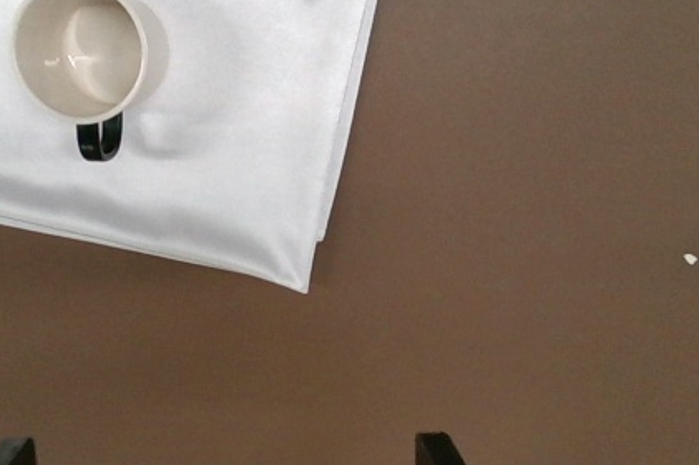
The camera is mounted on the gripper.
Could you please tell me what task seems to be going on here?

A gripper seems to be positioned above a table, possibly to handle the mug or the white cloth.

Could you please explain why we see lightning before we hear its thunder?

Light travels much faster through air than sound does.

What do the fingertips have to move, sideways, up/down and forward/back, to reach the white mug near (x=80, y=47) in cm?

Left 13.7 cm, up 14.8 cm, forward 36.5 cm.

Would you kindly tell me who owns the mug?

The photo can't show that.

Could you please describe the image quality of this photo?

Slightly soft and grainy

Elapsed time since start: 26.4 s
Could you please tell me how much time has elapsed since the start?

26.4 s

